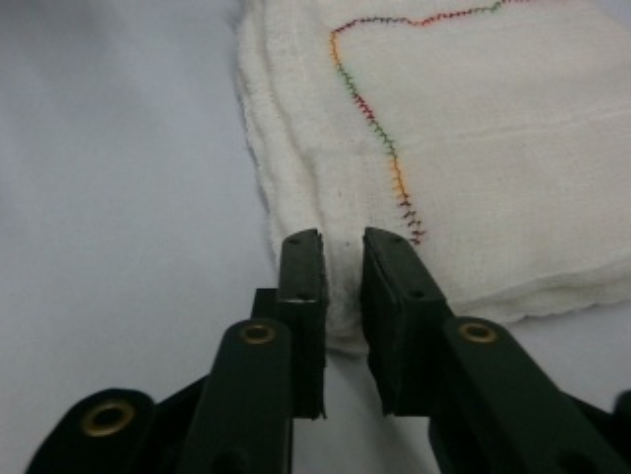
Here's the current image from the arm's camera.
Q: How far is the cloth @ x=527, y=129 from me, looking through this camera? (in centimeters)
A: 12.6
